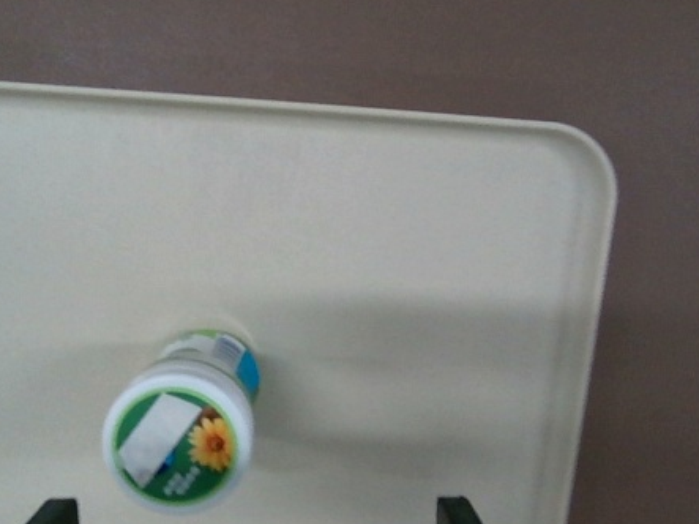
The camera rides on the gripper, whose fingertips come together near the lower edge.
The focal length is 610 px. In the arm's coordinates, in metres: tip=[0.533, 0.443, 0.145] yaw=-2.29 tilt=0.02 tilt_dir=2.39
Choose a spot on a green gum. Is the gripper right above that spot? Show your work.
Green gum: pixel (182, 425)
Where the gripper would land: (281, 356)
Gap right in the image ≈ -0.029 m
Gap up in the image ≈ 0.003 m
Image right, in the arm's axes = (cos(yaw), sin(yaw)) = (cos(-2.29), sin(-2.29)) = (-0.659, -0.752)
Image up, in the arm's axes = (-sin(yaw), cos(yaw)) = (0.752, -0.659)
Move = gap right * image right + gap up * image up = -0.029 * (-0.659, -0.752) + 0.003 * (0.752, -0.659) = (0.021, 0.020) m
Goal = tip + move = (0.533, 0.443) + (0.021, 0.020) = (0.554, 0.463) m
Distance to move = sqrt(0.021^2 + 0.020^2) = 0.029 m
Lined up (within 0.02 m)? 0.029 >= 0.02, so no
